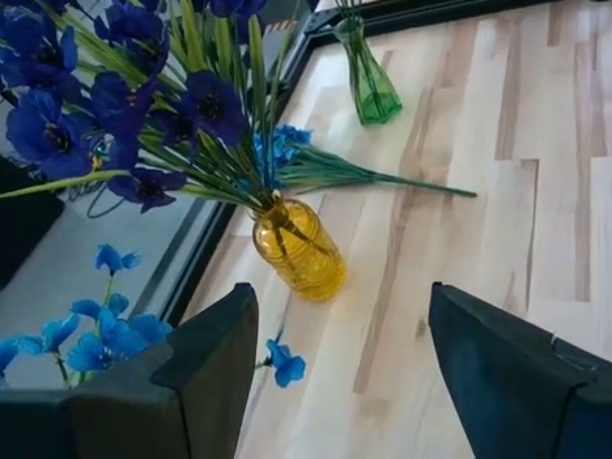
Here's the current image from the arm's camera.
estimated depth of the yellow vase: 38 cm
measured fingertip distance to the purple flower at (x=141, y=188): 12 cm
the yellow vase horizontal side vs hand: Left
